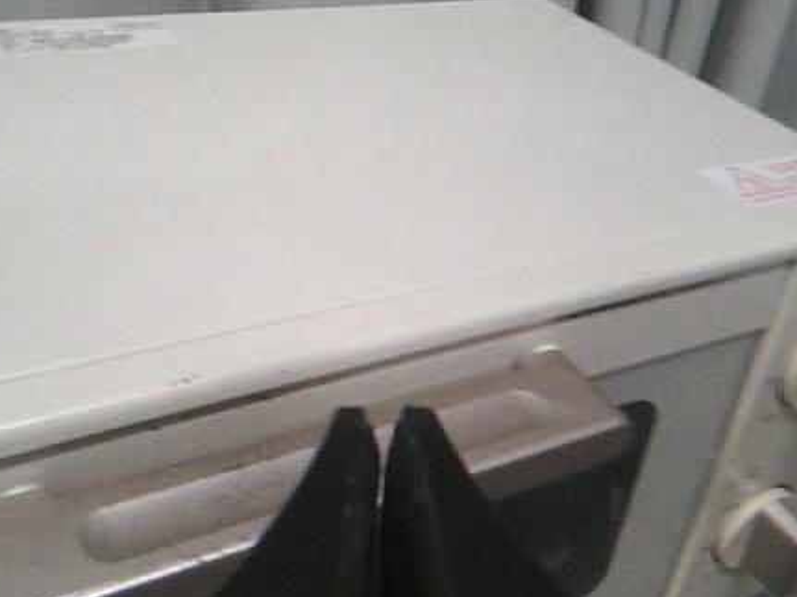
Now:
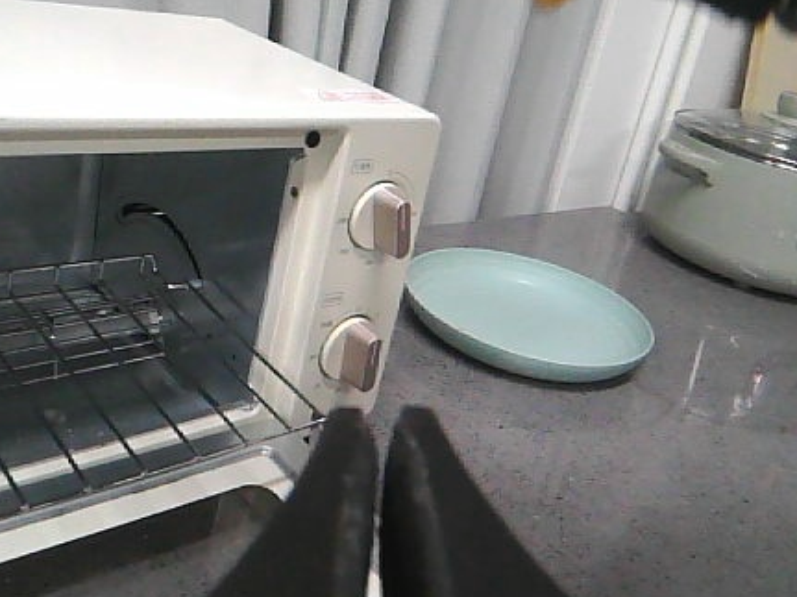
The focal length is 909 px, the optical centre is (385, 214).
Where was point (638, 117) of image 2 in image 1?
out of view
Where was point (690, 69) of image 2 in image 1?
out of view
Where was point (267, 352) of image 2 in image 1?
[635, 534]
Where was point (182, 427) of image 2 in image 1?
out of view
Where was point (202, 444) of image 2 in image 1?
out of view
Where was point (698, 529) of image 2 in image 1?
out of view
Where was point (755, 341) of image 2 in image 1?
out of view
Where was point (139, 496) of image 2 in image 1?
out of view
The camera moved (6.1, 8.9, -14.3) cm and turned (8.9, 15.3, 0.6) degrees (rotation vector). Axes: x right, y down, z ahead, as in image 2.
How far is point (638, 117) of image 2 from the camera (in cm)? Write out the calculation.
In image 1: out of view, so can't triangulate
Depth ~ 107.5 cm
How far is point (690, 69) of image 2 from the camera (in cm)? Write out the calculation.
In image 1: out of view, so can't triangulate
Depth ~ 106.7 cm
